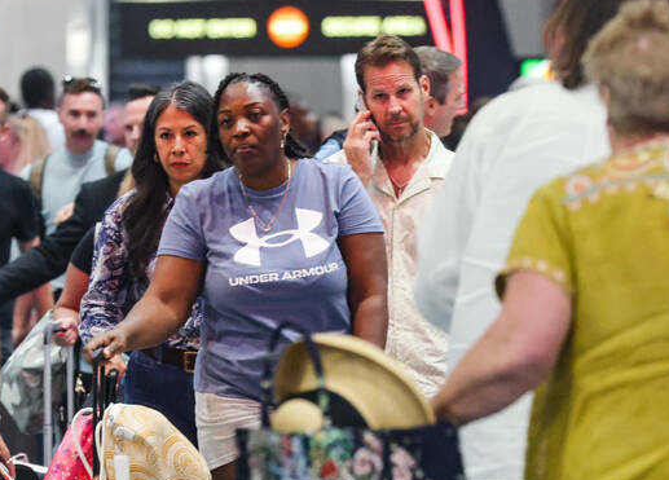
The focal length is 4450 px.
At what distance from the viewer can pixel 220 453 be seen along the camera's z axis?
37.9 ft

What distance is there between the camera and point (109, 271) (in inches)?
497

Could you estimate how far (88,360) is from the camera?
11.5 m

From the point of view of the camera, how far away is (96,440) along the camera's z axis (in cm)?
1174

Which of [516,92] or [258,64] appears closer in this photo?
[516,92]

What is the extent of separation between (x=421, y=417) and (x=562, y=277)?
428mm

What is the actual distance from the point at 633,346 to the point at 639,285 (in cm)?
9

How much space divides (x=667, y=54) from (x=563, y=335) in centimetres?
46

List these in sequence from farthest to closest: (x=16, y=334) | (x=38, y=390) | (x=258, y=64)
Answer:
(x=258, y=64), (x=16, y=334), (x=38, y=390)

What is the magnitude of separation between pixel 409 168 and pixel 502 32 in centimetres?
3168

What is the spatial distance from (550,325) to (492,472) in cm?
159

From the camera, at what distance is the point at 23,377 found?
608 inches

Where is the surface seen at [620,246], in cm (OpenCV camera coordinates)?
(41, 1, 643)

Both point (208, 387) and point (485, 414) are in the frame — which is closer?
point (485, 414)

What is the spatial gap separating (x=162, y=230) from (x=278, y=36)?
33034mm

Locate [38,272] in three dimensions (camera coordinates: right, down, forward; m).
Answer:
(-0.99, 0.11, 14.91)

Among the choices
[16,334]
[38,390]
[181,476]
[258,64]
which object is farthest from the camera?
[258,64]

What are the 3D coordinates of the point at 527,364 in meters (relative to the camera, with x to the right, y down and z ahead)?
(0.28, 0.18, 6.44)

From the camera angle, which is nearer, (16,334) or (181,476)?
(181,476)

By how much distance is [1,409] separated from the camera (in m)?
15.7

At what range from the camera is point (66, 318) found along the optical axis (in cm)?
1329

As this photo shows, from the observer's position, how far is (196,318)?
12404 millimetres

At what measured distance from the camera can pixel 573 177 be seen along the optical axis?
6.58 meters
